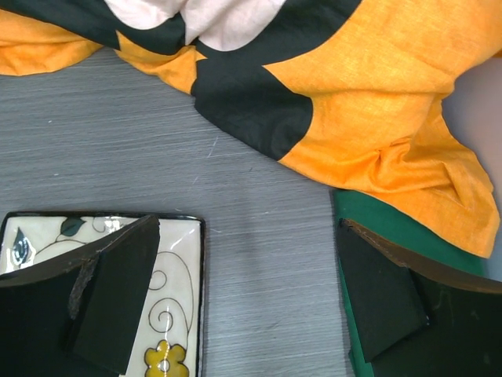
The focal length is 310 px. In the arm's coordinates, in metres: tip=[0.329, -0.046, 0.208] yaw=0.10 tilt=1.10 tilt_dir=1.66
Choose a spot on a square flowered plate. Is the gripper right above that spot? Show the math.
Square flowered plate: pixel (168, 342)
Going straight down, the gripper lands at: (244, 243)
Gap right in the picture ≈ -0.074 m
Gap up in the picture ≈ -0.099 m
Picture right, in the arm's axes = (cos(yaw), sin(yaw)) = (cos(0.10), sin(0.10)) = (0.995, 0.100)
Picture up, in the arm's axes = (-sin(yaw), cos(yaw)) = (-0.100, 0.995)
Move = gap right * picture right + gap up * picture up = -0.074 * (0.995, 0.100) + (-0.099) * (-0.100, 0.995) = (-0.064, -0.106) m
Target = tip + move = (0.329, -0.046) + (-0.064, -0.106) = (0.265, -0.152) m
Length of the move = sqrt((-0.064)^2 + (-0.106)^2) = 0.124 m
Lined up (within 0.02 m)? 0.124 >= 0.02, so no
